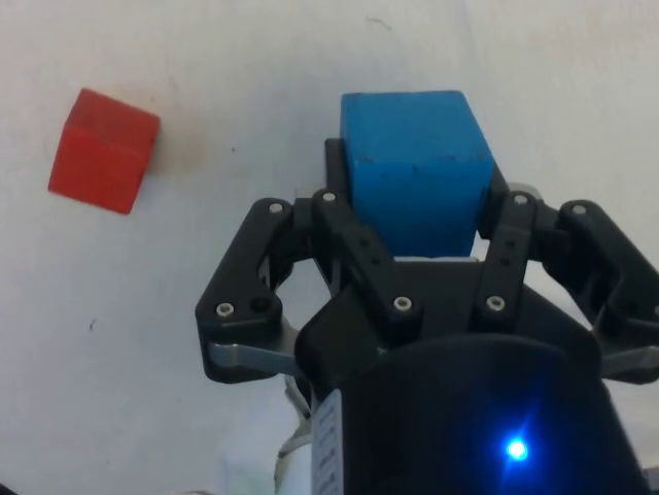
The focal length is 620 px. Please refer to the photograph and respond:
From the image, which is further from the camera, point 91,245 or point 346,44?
point 91,245

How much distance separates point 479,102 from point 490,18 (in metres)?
0.06

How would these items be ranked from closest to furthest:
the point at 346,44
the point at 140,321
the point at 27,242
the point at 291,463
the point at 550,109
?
1. the point at 346,44
2. the point at 550,109
3. the point at 27,242
4. the point at 140,321
5. the point at 291,463

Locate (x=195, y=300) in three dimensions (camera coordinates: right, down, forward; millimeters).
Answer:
(-112, 34, 515)

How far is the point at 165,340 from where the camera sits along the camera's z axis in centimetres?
54.4

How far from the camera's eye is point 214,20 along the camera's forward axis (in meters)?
0.37

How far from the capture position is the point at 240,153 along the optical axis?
426 mm

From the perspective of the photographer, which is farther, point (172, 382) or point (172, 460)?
point (172, 460)

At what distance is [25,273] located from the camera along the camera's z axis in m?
0.48

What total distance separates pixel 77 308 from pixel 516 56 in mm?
381

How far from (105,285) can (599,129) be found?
38.4cm

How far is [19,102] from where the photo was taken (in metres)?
0.39

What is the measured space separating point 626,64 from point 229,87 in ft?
0.83

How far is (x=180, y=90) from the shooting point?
0.39 metres

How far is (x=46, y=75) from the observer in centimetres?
38.2

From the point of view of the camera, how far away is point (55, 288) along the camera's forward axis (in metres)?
0.50

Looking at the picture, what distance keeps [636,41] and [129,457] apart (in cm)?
59.0

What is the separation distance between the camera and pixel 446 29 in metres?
0.38

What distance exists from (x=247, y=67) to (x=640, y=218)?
1.055 ft

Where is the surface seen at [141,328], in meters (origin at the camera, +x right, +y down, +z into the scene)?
(-0.161, 0.059, 0.532)

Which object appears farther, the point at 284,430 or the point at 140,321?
the point at 284,430

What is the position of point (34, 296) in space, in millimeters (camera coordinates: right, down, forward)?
(-235, 30, 500)

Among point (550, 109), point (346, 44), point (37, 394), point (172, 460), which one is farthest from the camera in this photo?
point (172, 460)
